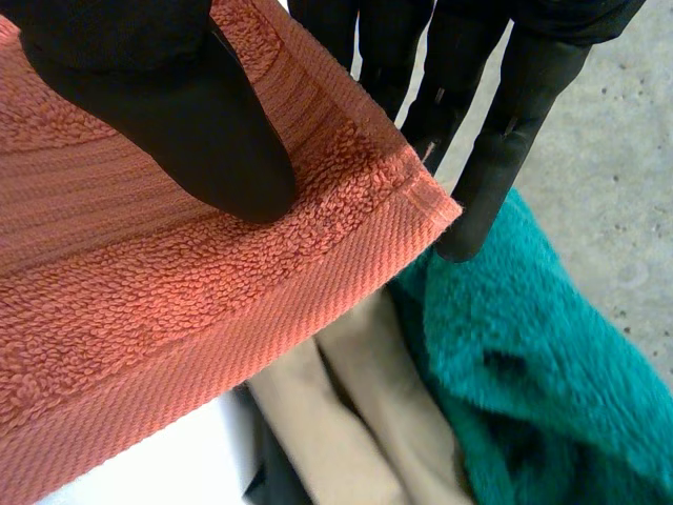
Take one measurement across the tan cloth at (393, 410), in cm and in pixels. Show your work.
Physical span: about 3.1 cm
Opposite edges: (367, 423), (428, 395)
Apparent span = sqrt((428 - 367)^2 + (423 - 395)^2) = 67 px
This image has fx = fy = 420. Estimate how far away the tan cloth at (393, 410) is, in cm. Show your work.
Distance = focal length * physical span / apparent span = 420 * 3.1 / 67 = 19.4 cm
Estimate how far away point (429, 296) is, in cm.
15.6
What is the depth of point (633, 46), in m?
0.438
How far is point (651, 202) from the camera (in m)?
0.467
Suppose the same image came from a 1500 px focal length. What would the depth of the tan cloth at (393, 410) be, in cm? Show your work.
Distance = focal length * physical span / apparent span = 1500 * 3.1 / 67 = 69.4 cm
